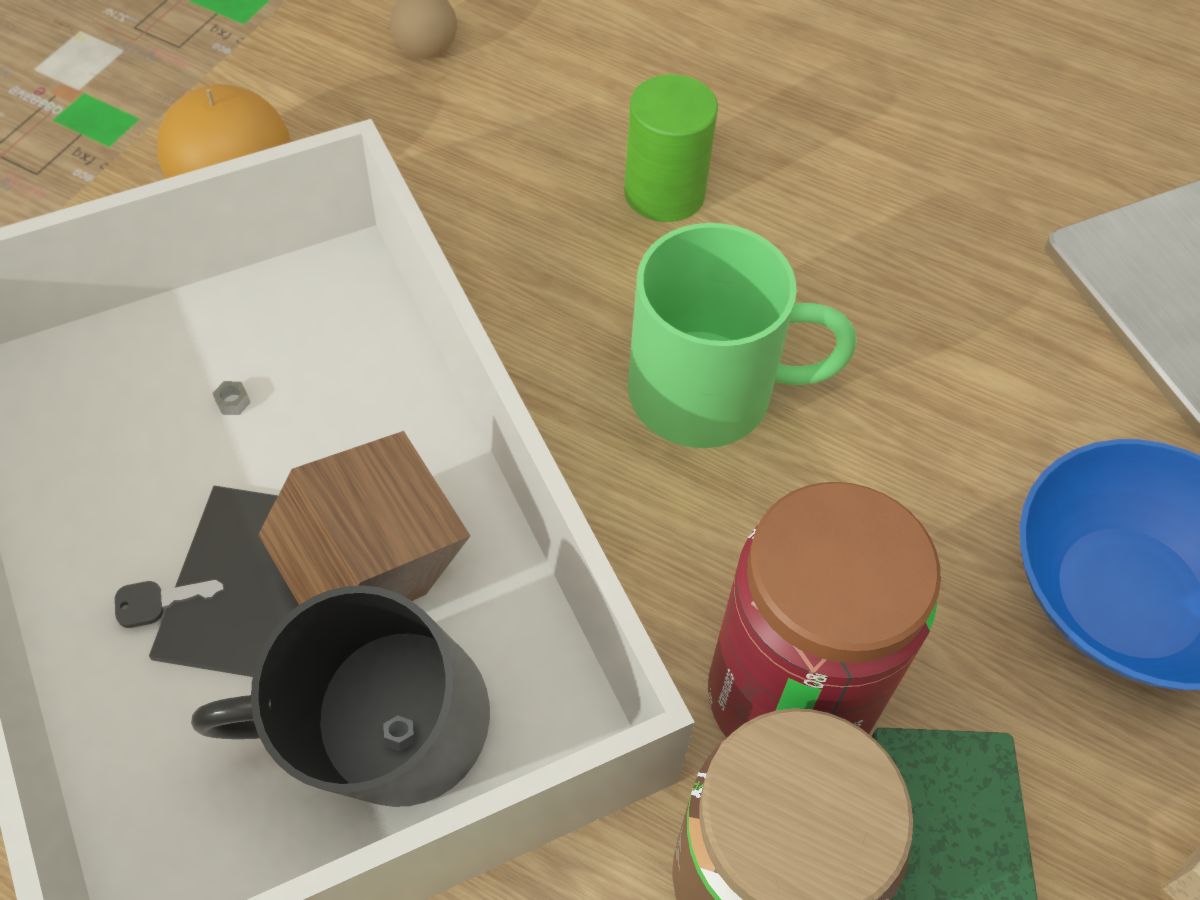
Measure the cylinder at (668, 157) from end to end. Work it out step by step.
True size ≈ 8.4 cm
Opposite edges: (663, 221), (676, 74)
Size in the image = sqrt((676 - 663)^2 + (221 - 74)^2) = 148 px
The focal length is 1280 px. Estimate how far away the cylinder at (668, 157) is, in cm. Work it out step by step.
Depth = focal length * true size / size in the image = 1280 * 8.4 / 148 = 72.6 cm
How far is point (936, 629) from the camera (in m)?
0.628
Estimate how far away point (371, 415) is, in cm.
68.2
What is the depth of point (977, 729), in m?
0.601
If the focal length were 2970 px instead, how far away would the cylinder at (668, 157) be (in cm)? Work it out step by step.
Depth = focal length * true size / size in the image = 2970 * 8.4 / 148 = 168.6 cm
